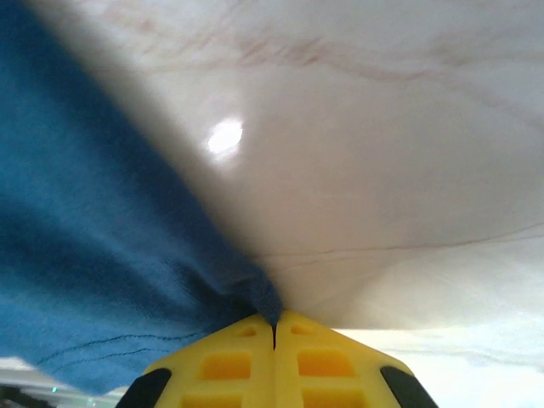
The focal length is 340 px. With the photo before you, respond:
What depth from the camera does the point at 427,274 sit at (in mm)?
68

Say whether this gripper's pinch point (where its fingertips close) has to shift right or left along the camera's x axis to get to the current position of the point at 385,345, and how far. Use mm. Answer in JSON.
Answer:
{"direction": "right", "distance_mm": 32}

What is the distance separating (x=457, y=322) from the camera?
0.08 m

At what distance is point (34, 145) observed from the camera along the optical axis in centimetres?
5.9

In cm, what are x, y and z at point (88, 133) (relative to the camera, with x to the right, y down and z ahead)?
(-3.1, -1.2, 5.7)

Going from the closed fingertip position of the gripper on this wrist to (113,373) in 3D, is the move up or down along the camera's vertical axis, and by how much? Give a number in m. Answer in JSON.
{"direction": "down", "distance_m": 0.028}

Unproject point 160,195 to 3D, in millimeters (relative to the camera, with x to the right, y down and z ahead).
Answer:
(-21, -2, 66)

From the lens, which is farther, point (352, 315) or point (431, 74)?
point (352, 315)

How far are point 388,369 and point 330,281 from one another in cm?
2.2

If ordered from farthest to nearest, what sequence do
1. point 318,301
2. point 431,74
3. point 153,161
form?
point 318,301, point 153,161, point 431,74

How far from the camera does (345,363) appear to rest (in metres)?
0.07

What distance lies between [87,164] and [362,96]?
0.05m

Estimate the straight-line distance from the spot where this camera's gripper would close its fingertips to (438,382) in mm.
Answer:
57

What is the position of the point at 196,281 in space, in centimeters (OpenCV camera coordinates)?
(-1.7, 1.9, 8.1)

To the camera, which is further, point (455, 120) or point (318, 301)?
point (318, 301)

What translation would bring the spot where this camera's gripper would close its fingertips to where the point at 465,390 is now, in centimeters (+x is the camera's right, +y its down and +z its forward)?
(6.0, 2.3, 1.1)

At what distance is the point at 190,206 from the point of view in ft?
0.22

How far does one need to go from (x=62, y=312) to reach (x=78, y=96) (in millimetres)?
67

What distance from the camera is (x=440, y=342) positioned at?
0.282 ft

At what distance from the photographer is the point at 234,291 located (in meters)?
0.08

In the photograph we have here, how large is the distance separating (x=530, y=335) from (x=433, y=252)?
38mm

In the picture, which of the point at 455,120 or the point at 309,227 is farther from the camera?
the point at 309,227

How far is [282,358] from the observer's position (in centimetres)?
6.6

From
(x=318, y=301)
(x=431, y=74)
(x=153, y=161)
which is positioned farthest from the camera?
(x=318, y=301)

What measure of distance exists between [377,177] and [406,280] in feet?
0.10

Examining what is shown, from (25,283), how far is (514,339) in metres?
0.12

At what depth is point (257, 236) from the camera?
0.231ft
